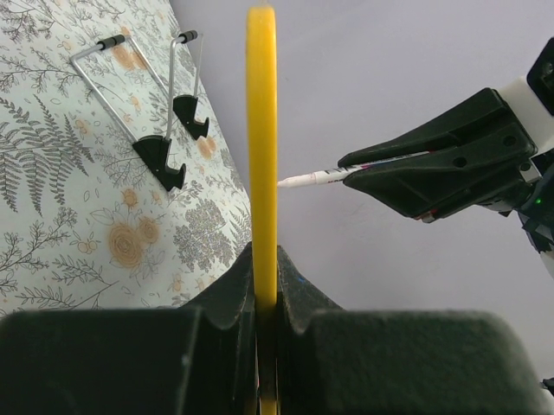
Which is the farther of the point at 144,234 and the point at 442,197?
the point at 144,234

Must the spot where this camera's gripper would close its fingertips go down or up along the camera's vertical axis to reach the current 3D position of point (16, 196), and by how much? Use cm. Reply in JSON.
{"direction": "up", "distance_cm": 2.8}

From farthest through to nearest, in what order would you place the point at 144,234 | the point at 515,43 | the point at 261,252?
1. the point at 515,43
2. the point at 144,234
3. the point at 261,252

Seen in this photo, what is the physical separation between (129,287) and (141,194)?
11.0cm

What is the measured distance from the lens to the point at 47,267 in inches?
9.52

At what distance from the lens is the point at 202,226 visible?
46.8cm

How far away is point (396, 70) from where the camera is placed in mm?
615

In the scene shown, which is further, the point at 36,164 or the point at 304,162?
the point at 304,162

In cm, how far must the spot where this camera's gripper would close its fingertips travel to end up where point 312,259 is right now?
57.0

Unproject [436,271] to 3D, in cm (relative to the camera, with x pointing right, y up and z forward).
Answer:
(32.3, -11.7, 65.4)

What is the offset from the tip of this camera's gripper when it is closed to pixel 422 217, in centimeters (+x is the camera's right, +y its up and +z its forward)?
(13.0, 1.2, 13.6)

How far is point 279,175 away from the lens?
27.26 inches

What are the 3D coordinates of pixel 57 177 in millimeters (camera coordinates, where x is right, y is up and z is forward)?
(-175, 27, 277)

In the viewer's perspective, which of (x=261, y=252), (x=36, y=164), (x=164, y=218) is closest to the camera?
(x=261, y=252)

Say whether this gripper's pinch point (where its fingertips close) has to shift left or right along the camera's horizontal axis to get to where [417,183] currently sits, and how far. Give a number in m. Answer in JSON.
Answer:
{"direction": "right", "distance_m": 0.115}

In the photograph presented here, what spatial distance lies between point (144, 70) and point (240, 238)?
29.1 centimetres

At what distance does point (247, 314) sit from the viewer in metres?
0.082

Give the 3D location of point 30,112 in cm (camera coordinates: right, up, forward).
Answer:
(-19.7, 8.1, 27.6)

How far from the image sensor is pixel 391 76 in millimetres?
618

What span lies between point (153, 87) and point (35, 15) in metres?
0.171

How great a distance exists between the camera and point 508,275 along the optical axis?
62.4 cm

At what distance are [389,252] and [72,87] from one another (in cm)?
58.5

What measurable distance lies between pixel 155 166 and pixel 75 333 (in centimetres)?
39.0

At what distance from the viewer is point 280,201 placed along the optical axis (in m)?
0.696

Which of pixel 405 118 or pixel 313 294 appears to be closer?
pixel 313 294

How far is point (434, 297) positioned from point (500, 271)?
127 mm

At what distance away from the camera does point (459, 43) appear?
1.908ft
